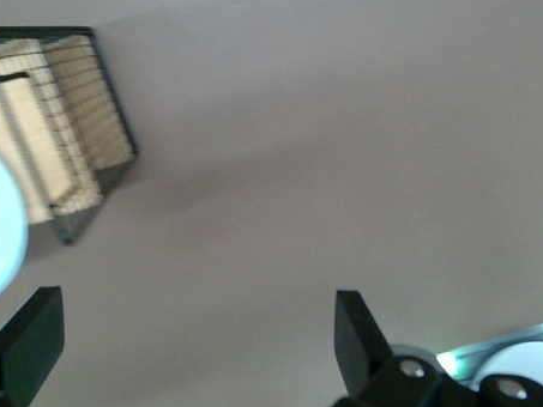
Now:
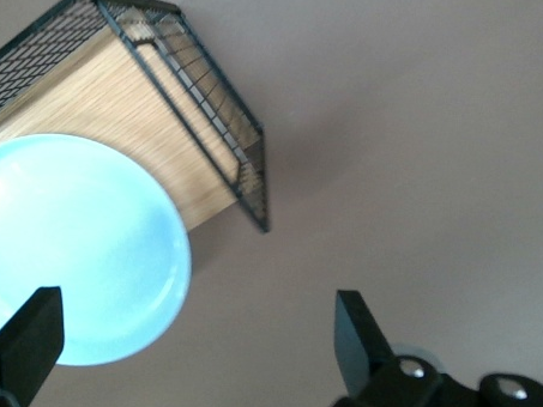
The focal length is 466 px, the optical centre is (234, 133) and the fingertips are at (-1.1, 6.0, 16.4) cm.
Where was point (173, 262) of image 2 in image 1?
[8, 247]
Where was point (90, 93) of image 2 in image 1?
out of view
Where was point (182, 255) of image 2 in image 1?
[16, 243]
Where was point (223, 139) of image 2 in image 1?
[69, 163]
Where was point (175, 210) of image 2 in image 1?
[20, 205]
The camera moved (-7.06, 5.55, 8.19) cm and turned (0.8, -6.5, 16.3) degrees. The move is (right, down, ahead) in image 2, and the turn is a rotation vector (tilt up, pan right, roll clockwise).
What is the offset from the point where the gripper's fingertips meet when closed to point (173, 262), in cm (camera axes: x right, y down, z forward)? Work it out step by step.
Same point in image 1: (8, 247)
Lens distortion: small
Corrected for the turn = (8, 247) rotated by (-0.8, 6.5, -16.3) degrees = (108, 298)
Shift in x = 108 - 173 = -65 px
Pixels from centre = 108 - 234 = -126 px
Depth = (focal length × move right - pixels from centre × move ahead) / shift = (466 × (-7.06) - (-126) × 8.19) / (-65) = (-3289.96 - (-1031.94)) / (-65) = -2258.02 / (-65) = 34.7 cm
Right of the camera = (x - centre x) × depth / focal length = (173 - 234) × 34.7 / 466 = -4.5 cm
Down from the camera = (y - centre y) × depth / focal length = (262 - 133) × 34.7 / 466 = 9.6 cm
From the fingertips = (right, down, depth) - fingertips = (-4.5, 9.6, 34.7) - (-1.1, 6.0, 16.4) = (-3.4, 3.6, 18.3) cm
Between the fingers? no
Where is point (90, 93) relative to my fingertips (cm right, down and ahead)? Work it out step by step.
Same point in image 1: out of view, so can't triangulate
Depth ≈ 32.7 cm
Right of the camera = (x - centre x) × depth / focal length = (90 - 234) × 32.7 / 466 = -10.1 cm
Down from the camera = (y - centre y) × depth / focal length = (93 - 133) × 32.7 / 466 = -2.8 cm
From the fingertips = (right, down, depth) - fingertips = (-10.1, -2.8, 32.7) - (-1.1, 6.0, 16.4) = (-9.0, -8.8, 16.3) cm
Between the fingers? no
